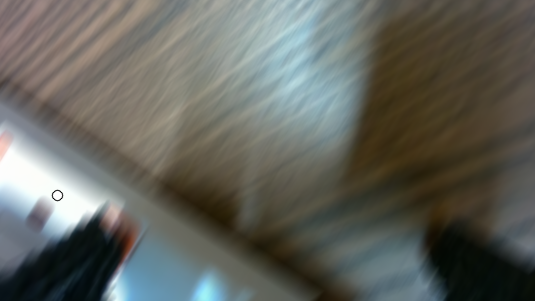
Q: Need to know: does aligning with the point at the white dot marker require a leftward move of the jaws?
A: Yes
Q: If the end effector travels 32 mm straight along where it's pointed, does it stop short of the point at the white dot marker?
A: No
